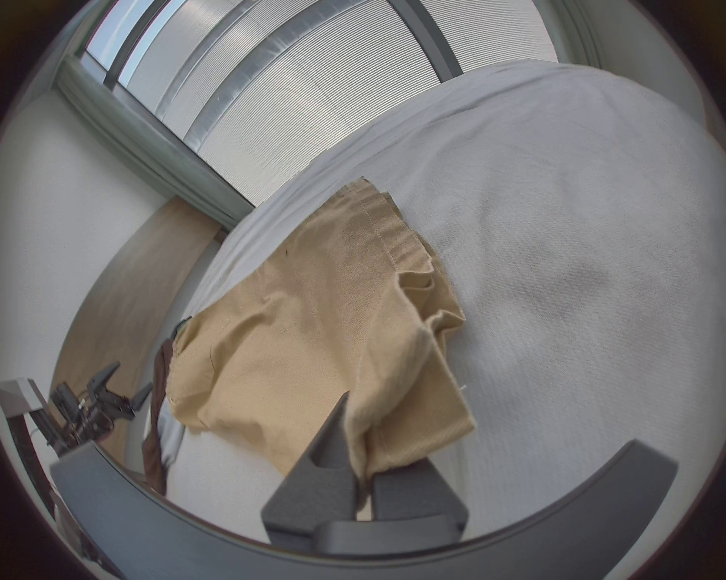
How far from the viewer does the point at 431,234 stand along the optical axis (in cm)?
14.3

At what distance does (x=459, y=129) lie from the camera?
0.707ft

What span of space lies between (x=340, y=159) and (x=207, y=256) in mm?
1047

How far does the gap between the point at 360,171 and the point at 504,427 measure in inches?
14.71

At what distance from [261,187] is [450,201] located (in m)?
1.284

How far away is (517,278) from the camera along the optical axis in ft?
0.294

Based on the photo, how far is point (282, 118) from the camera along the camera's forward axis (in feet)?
2.576

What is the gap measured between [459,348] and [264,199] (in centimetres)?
138.3

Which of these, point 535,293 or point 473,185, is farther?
point 473,185

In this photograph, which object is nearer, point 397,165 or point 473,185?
point 473,185

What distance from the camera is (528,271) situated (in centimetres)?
8.7

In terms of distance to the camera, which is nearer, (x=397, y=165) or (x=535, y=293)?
(x=535, y=293)

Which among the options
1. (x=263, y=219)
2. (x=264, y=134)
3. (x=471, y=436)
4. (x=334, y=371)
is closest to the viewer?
(x=471, y=436)

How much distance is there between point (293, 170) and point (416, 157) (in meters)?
1.057

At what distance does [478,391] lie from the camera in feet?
0.252

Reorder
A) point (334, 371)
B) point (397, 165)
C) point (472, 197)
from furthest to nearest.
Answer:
point (397, 165)
point (472, 197)
point (334, 371)

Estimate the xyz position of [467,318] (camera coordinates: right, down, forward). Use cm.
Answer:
(5.7, 1.5, 9.7)

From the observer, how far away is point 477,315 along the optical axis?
0.095 metres

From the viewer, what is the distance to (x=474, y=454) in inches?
2.47

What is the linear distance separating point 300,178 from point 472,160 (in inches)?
27.50

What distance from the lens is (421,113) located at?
0.364 m

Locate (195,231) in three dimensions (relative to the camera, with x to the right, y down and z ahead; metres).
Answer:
(-1.014, -0.356, 0.942)

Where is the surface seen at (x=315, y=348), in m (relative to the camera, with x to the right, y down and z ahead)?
(-0.033, 0.041, 0.132)
